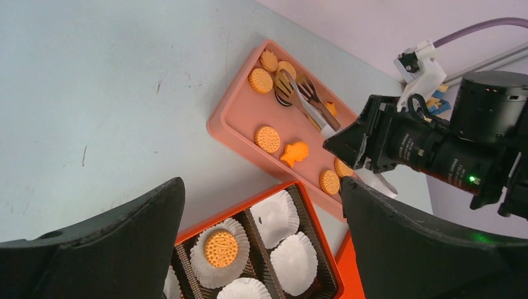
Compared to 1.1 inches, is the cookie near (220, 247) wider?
Yes.
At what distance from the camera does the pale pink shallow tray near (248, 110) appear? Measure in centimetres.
Depth: 46.3 centimetres.
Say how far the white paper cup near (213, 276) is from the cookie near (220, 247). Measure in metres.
They're about 0.038 metres apart.
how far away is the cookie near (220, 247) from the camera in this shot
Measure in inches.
Roughly 14.8 inches.
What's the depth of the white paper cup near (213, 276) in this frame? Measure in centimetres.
The white paper cup near (213, 276) sits about 36.2 centimetres away.
